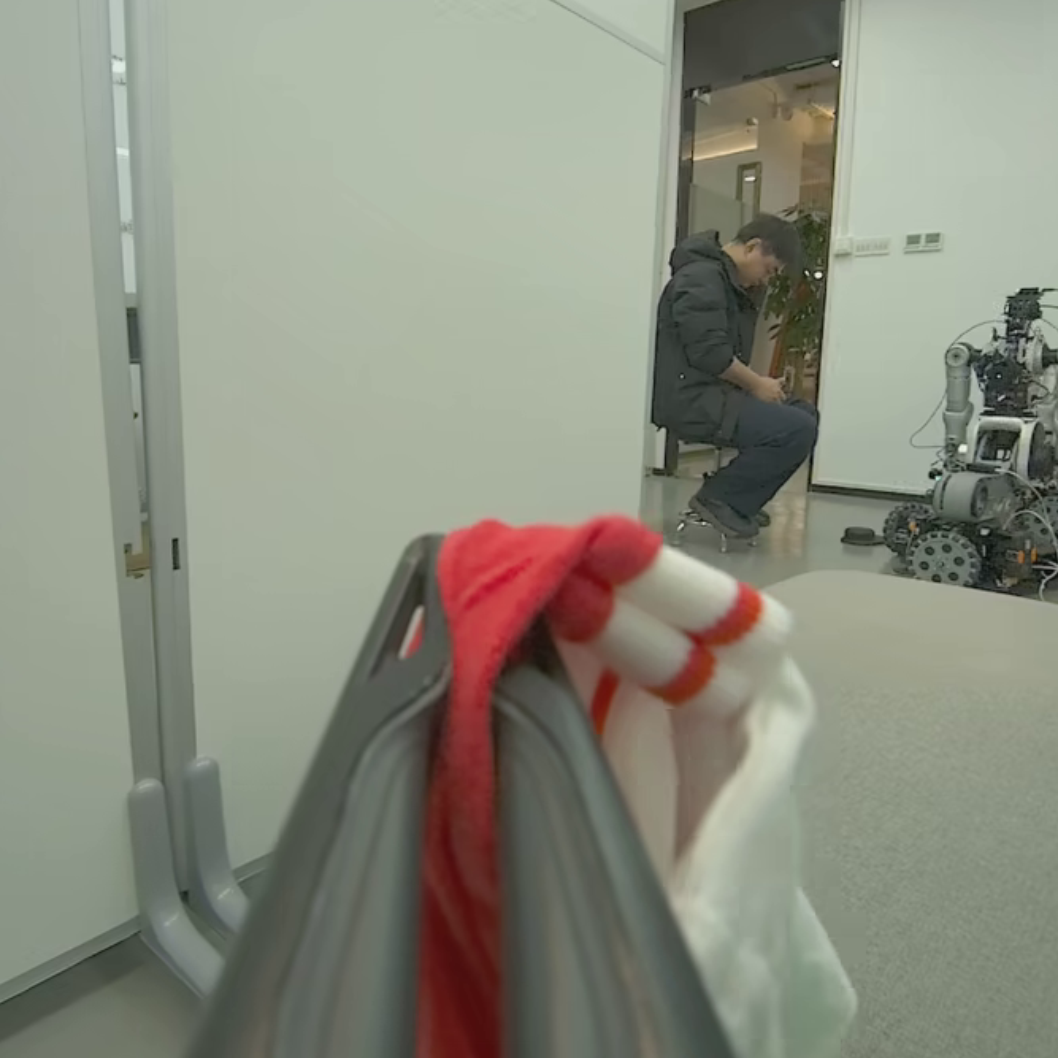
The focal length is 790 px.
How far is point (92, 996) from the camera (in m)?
0.83
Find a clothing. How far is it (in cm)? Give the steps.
Pixel: (706, 319)
Opposite edges: (692, 440), (717, 237)
Size in pixels = √((717 − 692)² + (440 − 237)²) = 205 px
True size ≈ 72.1 cm
Depth = focal length × true size ÷ size in pixels = 790 × 72.1 ÷ 205 = 277.8 cm
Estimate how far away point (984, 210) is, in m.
3.32
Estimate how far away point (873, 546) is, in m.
2.98
